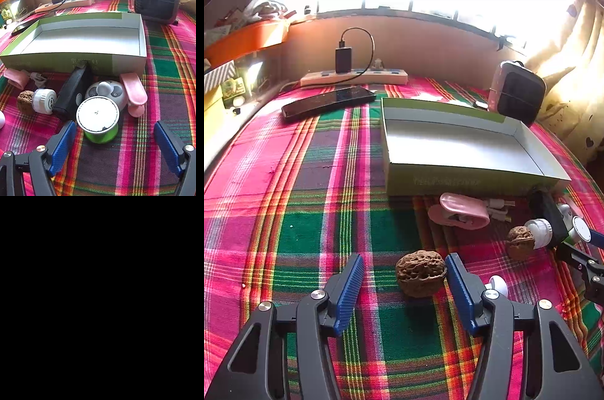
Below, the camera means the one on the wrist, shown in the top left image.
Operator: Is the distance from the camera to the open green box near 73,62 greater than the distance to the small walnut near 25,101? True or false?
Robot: true
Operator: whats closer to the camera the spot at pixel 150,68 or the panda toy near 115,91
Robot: the panda toy near 115,91
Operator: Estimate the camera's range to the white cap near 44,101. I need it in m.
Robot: roughly 0.119 metres
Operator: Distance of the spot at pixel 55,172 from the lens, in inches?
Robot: roughly 2.7 inches
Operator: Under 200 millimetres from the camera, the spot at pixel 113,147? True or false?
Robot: true
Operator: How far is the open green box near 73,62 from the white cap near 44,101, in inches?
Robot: roughly 2.4 inches
